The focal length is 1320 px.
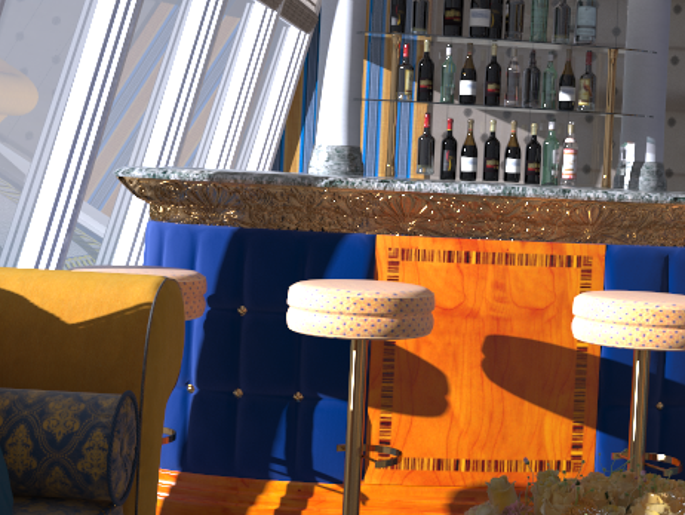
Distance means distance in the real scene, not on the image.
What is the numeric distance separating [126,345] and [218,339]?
1290 mm

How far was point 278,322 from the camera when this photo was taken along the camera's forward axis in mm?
3962

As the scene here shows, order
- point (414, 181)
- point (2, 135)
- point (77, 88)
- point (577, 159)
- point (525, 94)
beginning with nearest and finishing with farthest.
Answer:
1. point (414, 181)
2. point (577, 159)
3. point (525, 94)
4. point (77, 88)
5. point (2, 135)

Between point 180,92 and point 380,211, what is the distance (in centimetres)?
398

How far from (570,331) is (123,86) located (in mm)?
24257

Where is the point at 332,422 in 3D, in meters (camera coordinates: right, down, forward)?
(-0.02, 0.49, 3.95)

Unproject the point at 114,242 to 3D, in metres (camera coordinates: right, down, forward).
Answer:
(-4.71, -0.33, 28.18)

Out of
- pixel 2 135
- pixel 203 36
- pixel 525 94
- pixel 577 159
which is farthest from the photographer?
pixel 2 135

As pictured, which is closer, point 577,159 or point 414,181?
point 414,181

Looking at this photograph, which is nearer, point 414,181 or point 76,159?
point 414,181

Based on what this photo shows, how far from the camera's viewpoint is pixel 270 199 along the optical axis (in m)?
3.91

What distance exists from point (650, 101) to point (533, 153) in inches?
22.0

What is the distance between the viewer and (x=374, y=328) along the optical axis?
3.35 m

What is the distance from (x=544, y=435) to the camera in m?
3.98

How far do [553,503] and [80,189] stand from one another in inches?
188

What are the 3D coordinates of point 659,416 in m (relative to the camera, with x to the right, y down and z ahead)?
(0.98, 0.49, 4.02)

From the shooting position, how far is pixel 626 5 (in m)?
5.26

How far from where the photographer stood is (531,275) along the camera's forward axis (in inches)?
155

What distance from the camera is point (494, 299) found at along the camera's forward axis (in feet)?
12.9

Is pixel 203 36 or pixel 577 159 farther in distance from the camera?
pixel 203 36

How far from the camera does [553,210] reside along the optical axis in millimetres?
3875

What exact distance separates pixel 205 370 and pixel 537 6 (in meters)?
2.03

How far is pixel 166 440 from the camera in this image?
3.70 m
